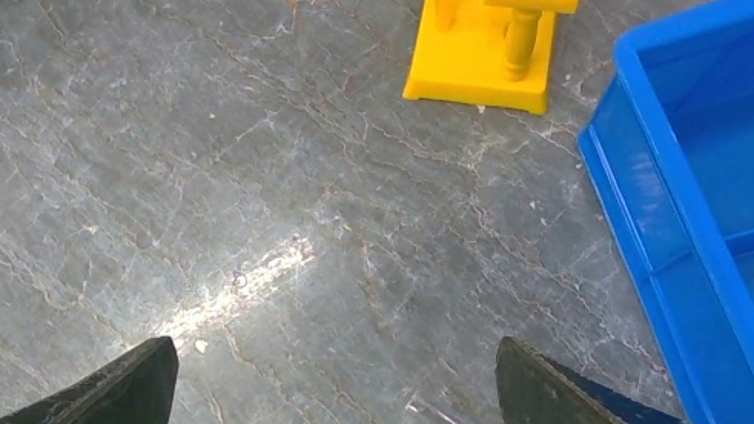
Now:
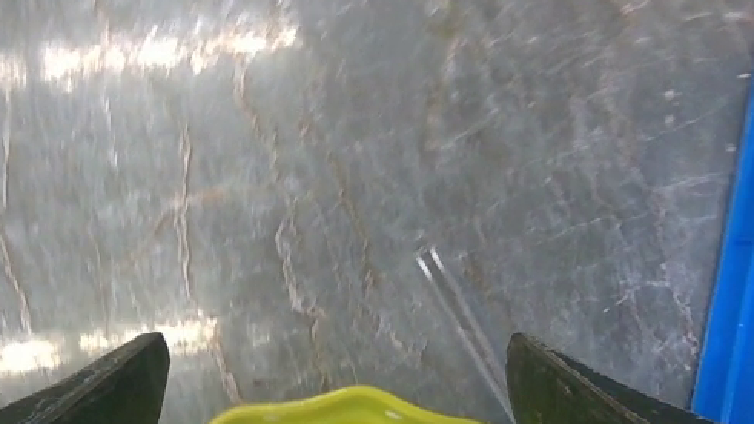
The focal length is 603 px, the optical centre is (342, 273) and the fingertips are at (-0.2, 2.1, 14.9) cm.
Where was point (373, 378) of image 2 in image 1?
out of view
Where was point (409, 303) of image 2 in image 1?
out of view
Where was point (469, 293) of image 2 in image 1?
[464, 417]
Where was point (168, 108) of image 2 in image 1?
[193, 386]
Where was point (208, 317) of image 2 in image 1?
out of view
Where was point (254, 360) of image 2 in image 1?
out of view
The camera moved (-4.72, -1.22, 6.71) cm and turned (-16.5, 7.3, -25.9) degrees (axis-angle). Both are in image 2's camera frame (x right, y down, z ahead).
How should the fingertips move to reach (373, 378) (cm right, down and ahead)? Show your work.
Match in image 1: out of view, so can't triangulate
Depth ~ 24.7 cm
Right of the camera = (x - centre x) * depth / focal length = (373 - 342) * 24.7 / 603 = 1.3 cm
Down from the camera = (y - centre y) * depth / focal length = (378 - 273) * 24.7 / 603 = 4.3 cm
Offset = (right, down, depth) - fingertips = (1.3, 4.3, 24.7) - (-0.2, 2.1, 14.9) = (1.5, 2.2, 9.8) cm
Between the fingers? no
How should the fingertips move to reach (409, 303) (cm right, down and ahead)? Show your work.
Match in image 1: out of view, so can't triangulate
Depth ~ 24.6 cm
Right of the camera = (x - centre x) * depth / focal length = (409 - 342) * 24.6 / 603 = 2.7 cm
Down from the camera = (y - centre y) * depth / focal length = (303 - 273) * 24.6 / 603 = 1.2 cm
Offset = (right, down, depth) - fingertips = (2.7, 1.2, 24.6) - (-0.2, 2.1, 14.9) = (2.9, -0.9, 9.7) cm
Between the fingers? no
